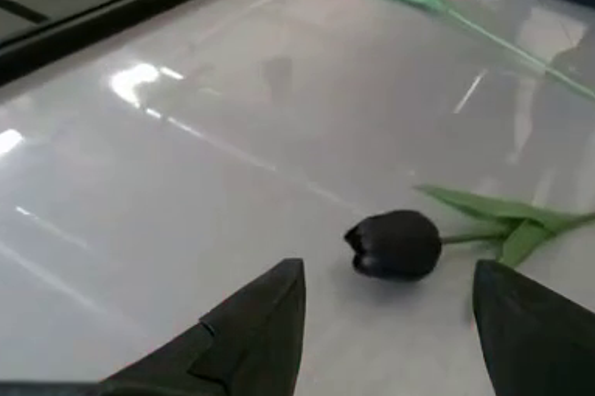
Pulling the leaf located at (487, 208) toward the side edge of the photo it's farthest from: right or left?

left

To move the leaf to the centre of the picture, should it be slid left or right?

left

